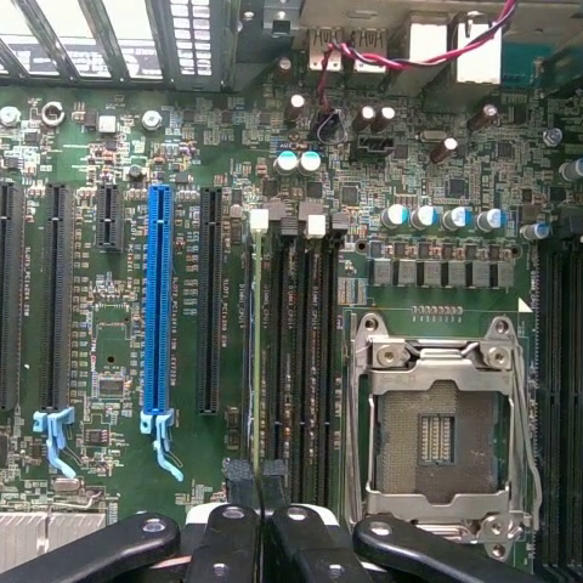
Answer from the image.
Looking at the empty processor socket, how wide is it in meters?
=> 0.049
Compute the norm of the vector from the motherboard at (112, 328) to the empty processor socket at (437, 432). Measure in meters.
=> 0.143
